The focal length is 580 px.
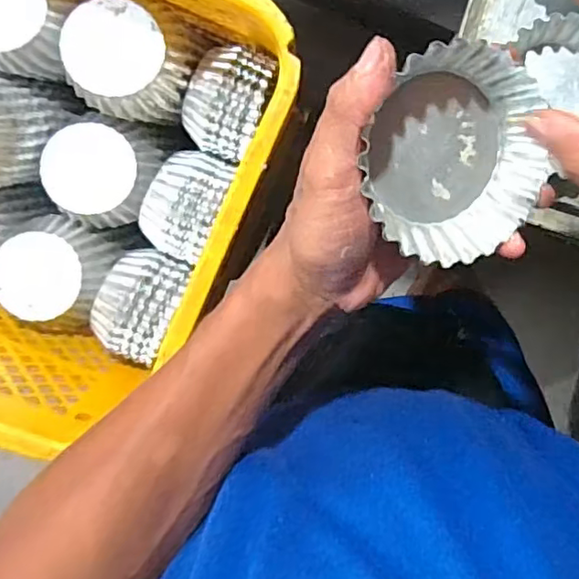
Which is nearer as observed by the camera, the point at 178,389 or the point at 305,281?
the point at 305,281

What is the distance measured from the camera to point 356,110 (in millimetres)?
229

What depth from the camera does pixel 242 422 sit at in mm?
318

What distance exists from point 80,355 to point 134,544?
29.5cm

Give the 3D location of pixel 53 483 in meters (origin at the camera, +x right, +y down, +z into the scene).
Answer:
(-0.103, 0.086, 0.312)

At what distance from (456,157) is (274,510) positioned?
19.1 cm

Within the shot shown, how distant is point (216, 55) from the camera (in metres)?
0.502

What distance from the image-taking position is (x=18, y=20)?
0.494 m

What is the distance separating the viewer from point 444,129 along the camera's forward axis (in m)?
0.273

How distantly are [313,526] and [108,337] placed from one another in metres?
0.316

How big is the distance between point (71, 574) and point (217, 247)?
7.76 inches

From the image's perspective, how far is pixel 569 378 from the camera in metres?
1.310

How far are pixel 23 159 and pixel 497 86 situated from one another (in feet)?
1.422

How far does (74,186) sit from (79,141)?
0.038 metres

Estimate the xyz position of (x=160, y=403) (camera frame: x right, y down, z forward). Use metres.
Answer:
(-0.057, 0.051, 0.307)

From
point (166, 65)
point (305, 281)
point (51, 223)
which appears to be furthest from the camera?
point (51, 223)

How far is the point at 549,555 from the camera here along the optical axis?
26.5 cm

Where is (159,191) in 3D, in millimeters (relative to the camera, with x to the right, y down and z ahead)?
(-104, -86, 516)

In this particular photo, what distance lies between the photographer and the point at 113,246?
0.590 m

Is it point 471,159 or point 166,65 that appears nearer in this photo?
point 471,159

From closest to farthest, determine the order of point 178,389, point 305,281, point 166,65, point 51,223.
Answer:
point 305,281, point 178,389, point 166,65, point 51,223

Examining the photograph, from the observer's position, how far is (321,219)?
0.827 feet
